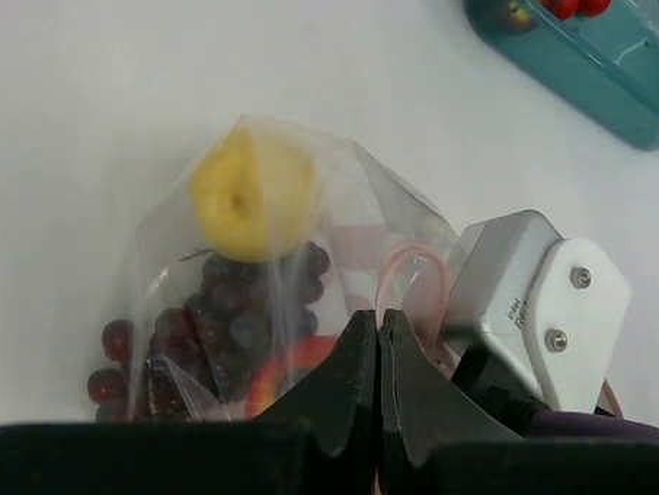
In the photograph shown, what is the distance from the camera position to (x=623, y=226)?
57.7 centimetres

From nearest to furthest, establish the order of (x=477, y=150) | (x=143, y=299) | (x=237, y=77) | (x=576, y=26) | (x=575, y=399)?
(x=575, y=399)
(x=143, y=299)
(x=237, y=77)
(x=477, y=150)
(x=576, y=26)

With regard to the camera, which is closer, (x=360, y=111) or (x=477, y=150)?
(x=360, y=111)

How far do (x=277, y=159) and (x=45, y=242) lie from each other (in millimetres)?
148

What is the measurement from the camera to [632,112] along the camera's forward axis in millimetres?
548

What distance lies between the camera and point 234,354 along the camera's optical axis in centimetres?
32.0

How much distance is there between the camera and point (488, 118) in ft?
1.710

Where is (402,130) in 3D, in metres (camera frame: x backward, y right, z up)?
(-0.474, 0.061, 0.098)

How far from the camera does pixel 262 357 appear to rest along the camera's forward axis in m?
0.316

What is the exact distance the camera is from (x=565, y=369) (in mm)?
131

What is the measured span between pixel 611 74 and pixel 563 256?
44.0cm

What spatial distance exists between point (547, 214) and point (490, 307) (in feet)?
1.440

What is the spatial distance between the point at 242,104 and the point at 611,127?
0.407 meters

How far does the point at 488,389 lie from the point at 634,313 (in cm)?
51.2

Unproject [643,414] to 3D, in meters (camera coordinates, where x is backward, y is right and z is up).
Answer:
(-0.533, 0.310, -0.165)

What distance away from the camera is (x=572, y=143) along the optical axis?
568 mm

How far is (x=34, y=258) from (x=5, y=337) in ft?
0.151

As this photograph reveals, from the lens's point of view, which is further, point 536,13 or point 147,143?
point 536,13

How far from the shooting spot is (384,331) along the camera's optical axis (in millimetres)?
127

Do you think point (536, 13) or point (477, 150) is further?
point (477, 150)

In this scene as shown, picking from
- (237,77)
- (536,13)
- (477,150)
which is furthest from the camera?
(477,150)

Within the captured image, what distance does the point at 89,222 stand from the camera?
1.164 feet

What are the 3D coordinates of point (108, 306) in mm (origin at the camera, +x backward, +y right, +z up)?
(-349, -131, -35)
